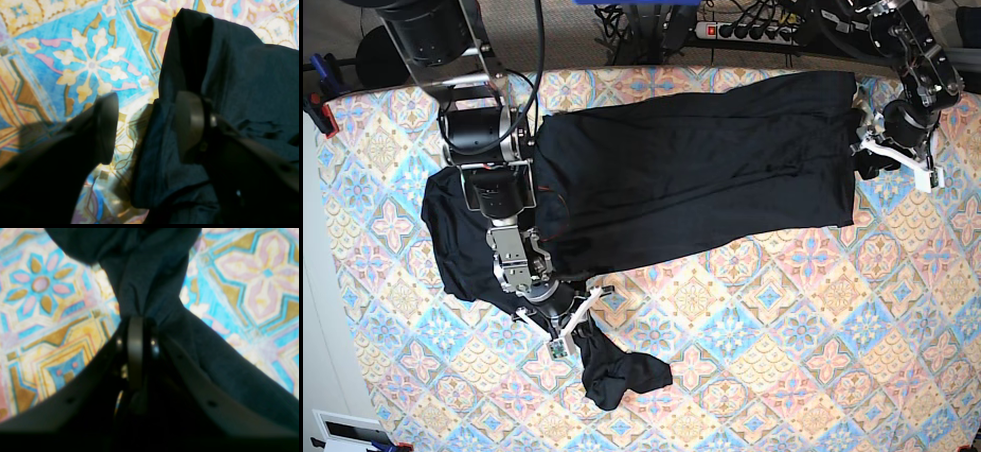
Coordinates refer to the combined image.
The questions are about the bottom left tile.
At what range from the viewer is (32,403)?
0.120 m

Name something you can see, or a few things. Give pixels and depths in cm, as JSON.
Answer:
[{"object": "table", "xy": [268, 290], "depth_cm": 14.2}, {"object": "t-shirt", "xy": [146, 274], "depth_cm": 12.3}]

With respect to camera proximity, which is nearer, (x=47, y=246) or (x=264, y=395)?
(x=264, y=395)

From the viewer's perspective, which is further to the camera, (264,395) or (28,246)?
(28,246)

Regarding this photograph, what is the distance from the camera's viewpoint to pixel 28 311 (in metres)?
0.142

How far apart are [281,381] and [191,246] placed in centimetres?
12.4

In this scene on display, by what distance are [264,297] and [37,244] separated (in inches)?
8.36

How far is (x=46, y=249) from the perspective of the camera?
6.33 inches

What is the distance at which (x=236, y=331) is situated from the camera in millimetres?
132

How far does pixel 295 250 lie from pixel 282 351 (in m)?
0.094

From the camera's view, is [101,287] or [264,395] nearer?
[264,395]

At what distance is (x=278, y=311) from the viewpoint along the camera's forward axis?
0.136m

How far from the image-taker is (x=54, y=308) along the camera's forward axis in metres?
0.142

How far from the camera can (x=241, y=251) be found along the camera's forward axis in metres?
0.154

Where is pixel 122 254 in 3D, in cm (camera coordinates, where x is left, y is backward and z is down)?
(2.4, -14.6, -7.4)

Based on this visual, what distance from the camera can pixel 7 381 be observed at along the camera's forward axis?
0.125 m

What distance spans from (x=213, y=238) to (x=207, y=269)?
34 millimetres

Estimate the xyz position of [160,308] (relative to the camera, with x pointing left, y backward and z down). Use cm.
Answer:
(-0.8, -12.4, -2.3)
